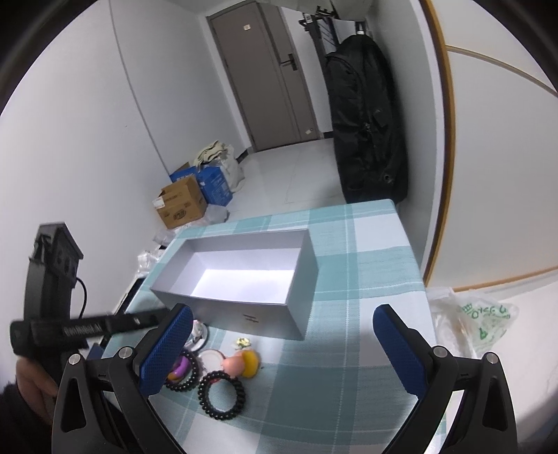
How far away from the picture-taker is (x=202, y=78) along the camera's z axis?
1.578 metres

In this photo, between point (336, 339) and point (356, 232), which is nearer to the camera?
point (336, 339)

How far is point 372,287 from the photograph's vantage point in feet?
0.710

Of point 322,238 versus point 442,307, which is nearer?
point 322,238

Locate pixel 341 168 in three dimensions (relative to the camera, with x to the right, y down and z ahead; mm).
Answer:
(141, -182, 495)

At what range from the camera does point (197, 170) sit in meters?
1.242

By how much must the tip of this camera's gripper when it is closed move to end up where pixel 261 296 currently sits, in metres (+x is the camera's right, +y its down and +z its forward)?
(-0.029, 0.029, 0.123)

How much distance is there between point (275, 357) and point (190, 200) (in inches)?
44.14

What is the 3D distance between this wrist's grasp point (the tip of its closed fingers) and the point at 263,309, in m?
0.047

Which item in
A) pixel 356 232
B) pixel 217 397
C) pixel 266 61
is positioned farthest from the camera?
pixel 266 61

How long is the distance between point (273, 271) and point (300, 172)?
1.492 meters

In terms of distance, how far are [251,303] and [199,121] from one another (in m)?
1.983

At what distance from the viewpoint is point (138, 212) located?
3.434 ft

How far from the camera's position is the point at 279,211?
1.249 m

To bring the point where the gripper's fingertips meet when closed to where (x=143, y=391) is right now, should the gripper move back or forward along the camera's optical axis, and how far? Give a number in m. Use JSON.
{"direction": "back", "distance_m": 0.080}

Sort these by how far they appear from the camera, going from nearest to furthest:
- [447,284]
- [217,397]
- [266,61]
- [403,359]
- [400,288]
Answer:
1. [403,359]
2. [217,397]
3. [400,288]
4. [447,284]
5. [266,61]

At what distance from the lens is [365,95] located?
0.324m

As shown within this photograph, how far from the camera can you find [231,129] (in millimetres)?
2194

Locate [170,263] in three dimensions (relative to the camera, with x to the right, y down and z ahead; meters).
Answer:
(-0.152, 0.029, 0.260)

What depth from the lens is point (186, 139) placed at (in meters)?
1.462

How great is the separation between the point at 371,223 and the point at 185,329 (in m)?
0.281

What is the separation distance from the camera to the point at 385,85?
1.043ft

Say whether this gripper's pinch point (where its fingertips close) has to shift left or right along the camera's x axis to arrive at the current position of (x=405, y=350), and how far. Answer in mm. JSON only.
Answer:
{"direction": "right", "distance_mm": 47}

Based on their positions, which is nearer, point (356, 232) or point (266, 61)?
point (356, 232)

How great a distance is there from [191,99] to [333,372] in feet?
6.867

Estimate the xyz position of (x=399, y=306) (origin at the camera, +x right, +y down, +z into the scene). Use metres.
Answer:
(0.115, 0.064, 0.186)

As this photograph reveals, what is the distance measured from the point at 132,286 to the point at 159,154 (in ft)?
2.869
